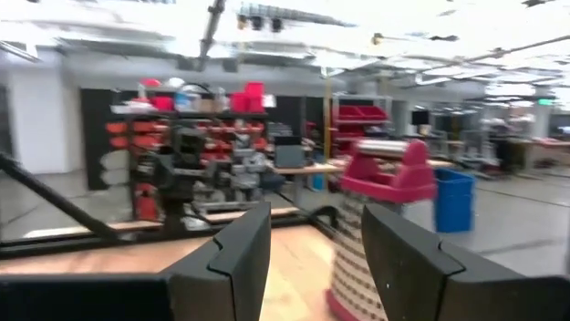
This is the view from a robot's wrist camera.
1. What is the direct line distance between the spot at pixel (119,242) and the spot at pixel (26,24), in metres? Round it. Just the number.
4.8
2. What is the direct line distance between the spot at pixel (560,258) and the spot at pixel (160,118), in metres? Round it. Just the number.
3.5
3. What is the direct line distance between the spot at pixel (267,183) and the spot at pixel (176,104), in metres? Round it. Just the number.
1.0
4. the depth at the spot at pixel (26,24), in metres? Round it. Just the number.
3.9
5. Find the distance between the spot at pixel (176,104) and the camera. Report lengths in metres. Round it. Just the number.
2.2
